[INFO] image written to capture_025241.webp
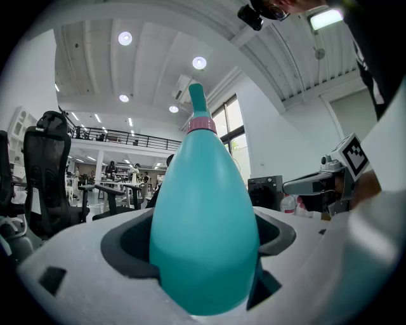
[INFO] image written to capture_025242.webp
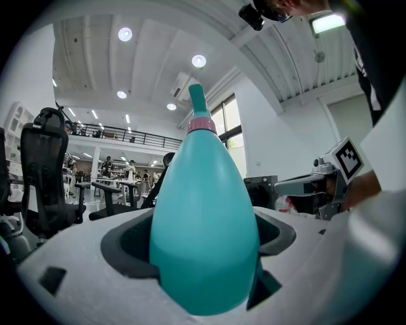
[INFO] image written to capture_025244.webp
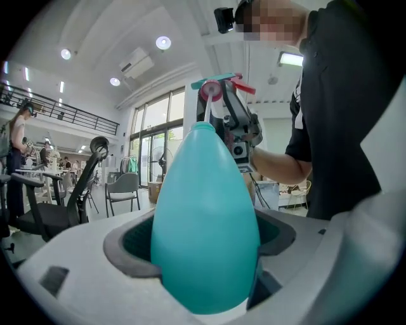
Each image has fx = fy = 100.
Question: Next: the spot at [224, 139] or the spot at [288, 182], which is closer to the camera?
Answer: the spot at [224, 139]

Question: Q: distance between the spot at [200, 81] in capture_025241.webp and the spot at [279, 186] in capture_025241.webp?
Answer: roughly 14.4 feet

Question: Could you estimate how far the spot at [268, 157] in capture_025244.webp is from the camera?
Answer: roughly 0.8 feet

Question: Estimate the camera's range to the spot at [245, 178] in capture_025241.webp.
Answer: roughly 8.3 feet

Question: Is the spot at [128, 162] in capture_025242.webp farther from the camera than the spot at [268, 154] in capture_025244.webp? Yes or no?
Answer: yes

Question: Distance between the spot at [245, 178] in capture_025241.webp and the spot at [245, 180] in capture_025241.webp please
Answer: roughly 0.2 feet

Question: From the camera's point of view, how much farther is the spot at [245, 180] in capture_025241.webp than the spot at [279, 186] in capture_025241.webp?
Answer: roughly 4.5 feet

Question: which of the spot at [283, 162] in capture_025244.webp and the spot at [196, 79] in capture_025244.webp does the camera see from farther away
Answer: the spot at [196, 79] in capture_025244.webp

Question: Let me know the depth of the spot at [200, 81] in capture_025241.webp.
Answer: roughly 10.7 feet

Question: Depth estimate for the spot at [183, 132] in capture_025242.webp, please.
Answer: roughly 19.7 feet

